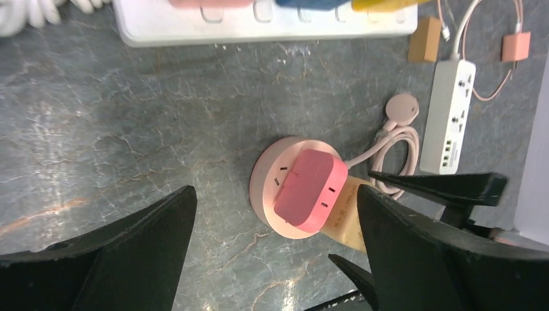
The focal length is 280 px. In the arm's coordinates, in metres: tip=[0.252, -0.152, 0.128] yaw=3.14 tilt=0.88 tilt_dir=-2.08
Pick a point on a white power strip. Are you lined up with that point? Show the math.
White power strip: at (454, 71)
Going straight down, the gripper lands at: (210, 161)
Offset right in the picture: about 0.327 m
Offset up in the picture: about 0.097 m
Picture right, in the arm's axes = (cos(yaw), sin(yaw)) = (cos(3.14), sin(3.14)) = (-1.000, 0.002)
Picture up, in the arm's axes = (-sin(yaw), cos(yaw)) = (-0.002, -1.000)
Move = offset right * picture right + offset up * picture up = 0.327 * (-1.000, 0.002) + 0.097 * (-0.002, -1.000) = (-0.327, -0.096) m
Target = tip + move = (0.252, -0.152) + (-0.327, -0.096) = (-0.075, -0.248) m
Length of the move = sqrt((-0.327)^2 + (-0.096)^2) = 0.341 m
Lined up (within 0.02 m)? 0.341 >= 0.02, so no
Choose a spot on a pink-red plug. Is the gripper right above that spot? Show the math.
Pink-red plug: at (317, 174)
Going straight down, the gripper lands at: (210, 161)
Offset right in the picture: about 0.063 m
Offset up in the picture: about -0.006 m
Picture right, in the arm's axes = (cos(yaw), sin(yaw)) = (cos(3.14), sin(3.14)) = (-1.000, 0.002)
Picture up, in the arm's axes = (-sin(yaw), cos(yaw)) = (-0.002, -1.000)
Move = offset right * picture right + offset up * picture up = 0.063 * (-1.000, 0.002) + (-0.006) * (-0.002, -1.000) = (-0.063, 0.006) m
Target = tip + move = (0.252, -0.152) + (-0.063, 0.006) = (0.189, -0.146) m
Length of the move = sqrt((-0.063)^2 + 0.006^2) = 0.063 m
Lined up (within 0.02 m)? 0.063 >= 0.02, so no
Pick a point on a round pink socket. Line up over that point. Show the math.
Round pink socket: at (279, 155)
Going straight down, the gripper lands at: (210, 161)
Offset right in the picture: about 0.051 m
Offset up in the picture: about 0.005 m
Picture right, in the arm's axes = (cos(yaw), sin(yaw)) = (cos(3.14), sin(3.14)) = (-1.000, 0.002)
Picture up, in the arm's axes = (-sin(yaw), cos(yaw)) = (-0.002, -1.000)
Move = offset right * picture right + offset up * picture up = 0.051 * (-1.000, 0.002) + 0.005 * (-0.002, -1.000) = (-0.051, -0.005) m
Target = tip + move = (0.252, -0.152) + (-0.051, -0.005) = (0.201, -0.157) m
Length of the move = sqrt((-0.051)^2 + (-0.005)^2) = 0.051 m
Lined up to begin with (within 0.02 m)? 0.051 >= 0.02, so no
